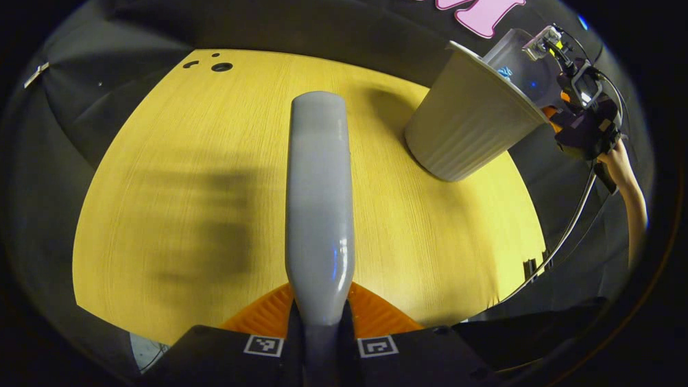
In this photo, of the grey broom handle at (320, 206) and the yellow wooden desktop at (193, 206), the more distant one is the yellow wooden desktop.
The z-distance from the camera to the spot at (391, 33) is 16 inches.
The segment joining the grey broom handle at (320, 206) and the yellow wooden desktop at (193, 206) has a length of 9 inches.
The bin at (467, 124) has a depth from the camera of 11 inches.
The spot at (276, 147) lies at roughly 13 inches from the camera.
